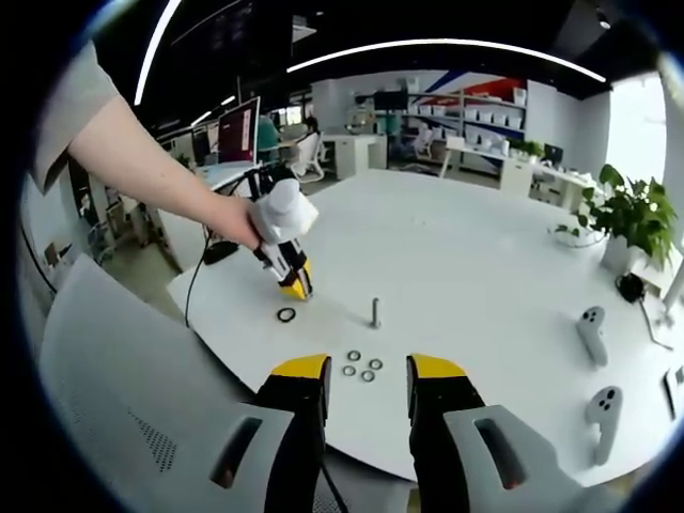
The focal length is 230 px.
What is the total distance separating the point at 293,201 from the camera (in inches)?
9.86

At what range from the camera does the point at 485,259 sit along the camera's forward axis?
18.56 inches

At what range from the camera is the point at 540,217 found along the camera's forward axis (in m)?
0.68

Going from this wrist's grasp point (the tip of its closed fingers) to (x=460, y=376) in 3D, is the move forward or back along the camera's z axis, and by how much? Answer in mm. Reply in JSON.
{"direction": "back", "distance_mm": 47}

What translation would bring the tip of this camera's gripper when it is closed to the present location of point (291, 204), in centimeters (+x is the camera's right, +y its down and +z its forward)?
(-8.9, -11.5, 12.2)

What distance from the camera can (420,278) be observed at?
1.417ft

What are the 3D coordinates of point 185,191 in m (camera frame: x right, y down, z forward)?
(-0.216, -0.080, 0.213)

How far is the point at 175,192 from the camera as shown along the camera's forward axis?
0.667ft

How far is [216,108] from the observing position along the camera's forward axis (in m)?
3.87

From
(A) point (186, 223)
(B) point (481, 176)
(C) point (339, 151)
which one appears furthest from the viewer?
(B) point (481, 176)

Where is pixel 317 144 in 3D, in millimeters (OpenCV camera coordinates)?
(-471, -1293, 2375)

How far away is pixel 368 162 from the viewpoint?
3678mm

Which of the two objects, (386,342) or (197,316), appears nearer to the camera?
(386,342)

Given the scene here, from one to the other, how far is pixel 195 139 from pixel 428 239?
213.48 inches

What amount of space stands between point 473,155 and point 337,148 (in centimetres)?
306.0

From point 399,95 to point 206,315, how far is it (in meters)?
4.11

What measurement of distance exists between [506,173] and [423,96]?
3.34 meters

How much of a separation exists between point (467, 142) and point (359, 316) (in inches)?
203.08

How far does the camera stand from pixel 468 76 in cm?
342.1

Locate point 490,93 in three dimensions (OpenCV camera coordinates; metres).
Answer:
(2.886, -3.576, 3.364)

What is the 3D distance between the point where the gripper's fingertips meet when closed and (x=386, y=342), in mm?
202

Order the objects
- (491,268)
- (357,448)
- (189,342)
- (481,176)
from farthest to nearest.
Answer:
(481,176) > (491,268) > (189,342) > (357,448)

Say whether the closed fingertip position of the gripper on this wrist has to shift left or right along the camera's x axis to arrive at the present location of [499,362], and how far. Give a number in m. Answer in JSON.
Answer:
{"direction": "right", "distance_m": 0.195}

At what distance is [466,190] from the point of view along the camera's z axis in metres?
0.90

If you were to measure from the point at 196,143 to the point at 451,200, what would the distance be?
5.30 metres

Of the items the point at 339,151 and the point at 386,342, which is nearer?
the point at 386,342

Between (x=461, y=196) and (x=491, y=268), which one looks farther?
(x=461, y=196)
